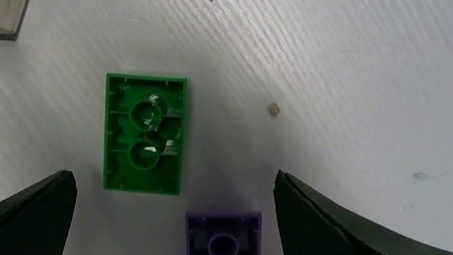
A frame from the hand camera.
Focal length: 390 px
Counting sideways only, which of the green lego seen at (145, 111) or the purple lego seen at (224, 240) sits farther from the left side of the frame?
the purple lego
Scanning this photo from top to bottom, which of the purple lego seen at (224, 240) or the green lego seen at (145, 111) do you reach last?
the purple lego
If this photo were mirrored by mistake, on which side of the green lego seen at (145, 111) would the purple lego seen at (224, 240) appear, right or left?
left
